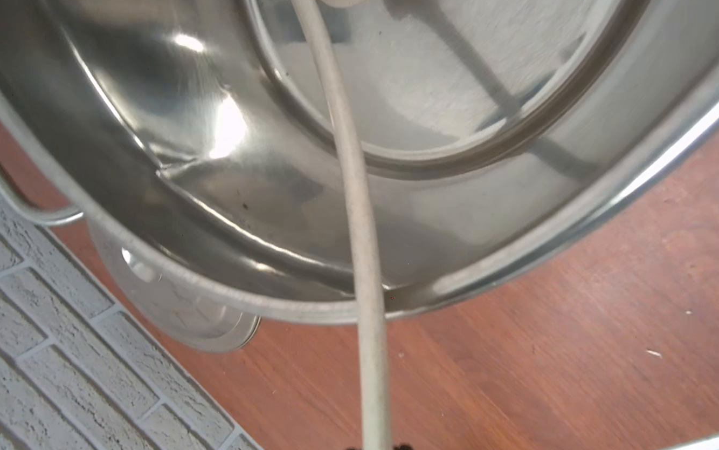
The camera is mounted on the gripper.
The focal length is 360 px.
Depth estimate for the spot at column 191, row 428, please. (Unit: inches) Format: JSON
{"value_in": 21.1}
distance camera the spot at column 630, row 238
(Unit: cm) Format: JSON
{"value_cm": 21.1}
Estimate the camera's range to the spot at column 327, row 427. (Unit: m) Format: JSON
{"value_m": 0.418}
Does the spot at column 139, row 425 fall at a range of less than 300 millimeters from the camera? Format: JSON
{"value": false}
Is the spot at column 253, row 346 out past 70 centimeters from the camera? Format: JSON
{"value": false}
